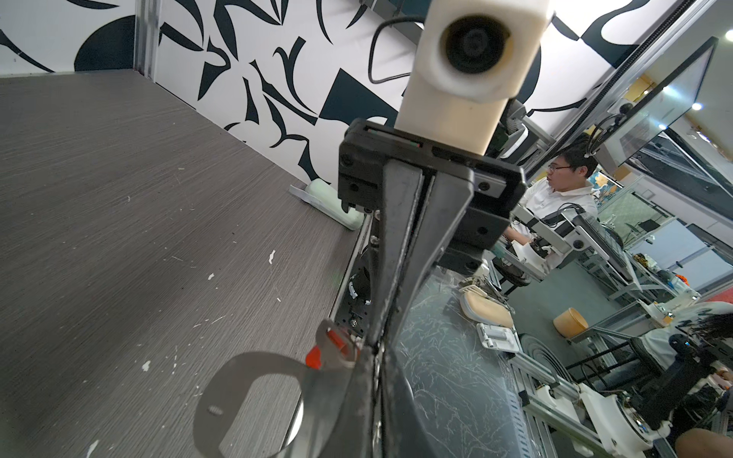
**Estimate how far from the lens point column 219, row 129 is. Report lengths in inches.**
27.5 in

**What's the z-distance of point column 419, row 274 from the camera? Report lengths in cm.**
10.4 cm

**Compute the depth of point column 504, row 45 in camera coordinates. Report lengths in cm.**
7.4 cm

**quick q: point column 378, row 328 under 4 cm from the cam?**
no

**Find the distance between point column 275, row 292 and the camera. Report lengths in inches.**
18.2 in

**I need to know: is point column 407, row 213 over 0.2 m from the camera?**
no

